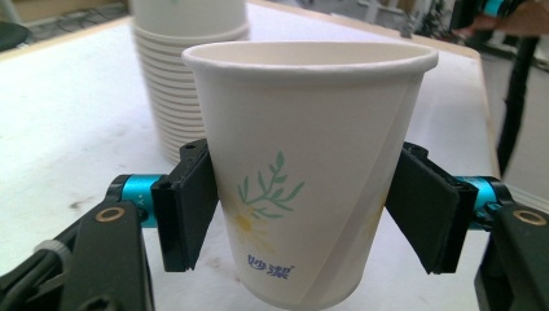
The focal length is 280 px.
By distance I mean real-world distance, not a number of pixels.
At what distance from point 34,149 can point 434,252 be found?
0.273m

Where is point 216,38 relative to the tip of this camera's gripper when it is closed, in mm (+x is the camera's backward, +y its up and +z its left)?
(-44, 73, 42)

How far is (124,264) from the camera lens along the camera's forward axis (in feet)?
0.165

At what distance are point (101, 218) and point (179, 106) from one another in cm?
12.8

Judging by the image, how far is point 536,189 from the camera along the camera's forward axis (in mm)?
987

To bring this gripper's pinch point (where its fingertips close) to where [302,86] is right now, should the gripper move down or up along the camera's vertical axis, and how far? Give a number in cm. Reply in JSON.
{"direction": "up", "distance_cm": 2.1}

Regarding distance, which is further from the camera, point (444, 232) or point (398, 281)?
point (398, 281)

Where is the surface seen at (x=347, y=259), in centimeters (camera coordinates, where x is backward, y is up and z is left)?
(-8.4, -3.1, -2.2)

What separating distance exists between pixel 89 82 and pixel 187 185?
0.295 meters

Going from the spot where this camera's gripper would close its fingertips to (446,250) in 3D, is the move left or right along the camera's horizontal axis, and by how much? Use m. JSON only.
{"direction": "right", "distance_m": 0.034}

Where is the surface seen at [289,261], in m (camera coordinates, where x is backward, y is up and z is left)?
(-0.080, -0.030, -0.004)

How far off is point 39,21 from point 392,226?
275.5cm

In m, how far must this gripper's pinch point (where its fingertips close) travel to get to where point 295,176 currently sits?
0.048

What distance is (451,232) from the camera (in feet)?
0.226

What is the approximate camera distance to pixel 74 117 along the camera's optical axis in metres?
0.251

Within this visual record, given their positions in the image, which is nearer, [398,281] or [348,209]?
[348,209]

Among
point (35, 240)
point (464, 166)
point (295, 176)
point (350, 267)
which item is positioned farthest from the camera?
point (464, 166)

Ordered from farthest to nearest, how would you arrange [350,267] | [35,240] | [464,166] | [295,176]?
[464,166] → [35,240] → [350,267] → [295,176]

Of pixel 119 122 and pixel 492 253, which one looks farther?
pixel 119 122

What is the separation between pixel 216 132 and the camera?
0.236 feet

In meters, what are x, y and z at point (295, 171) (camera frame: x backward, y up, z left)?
(-0.065, -0.004, -0.005)

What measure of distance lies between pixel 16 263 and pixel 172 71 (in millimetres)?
136

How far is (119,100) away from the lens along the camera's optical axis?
0.904 feet

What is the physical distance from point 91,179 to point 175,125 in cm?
7.6

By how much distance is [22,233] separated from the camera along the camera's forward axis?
0.166 meters

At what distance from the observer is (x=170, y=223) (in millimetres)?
72

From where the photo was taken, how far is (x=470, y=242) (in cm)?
18.8
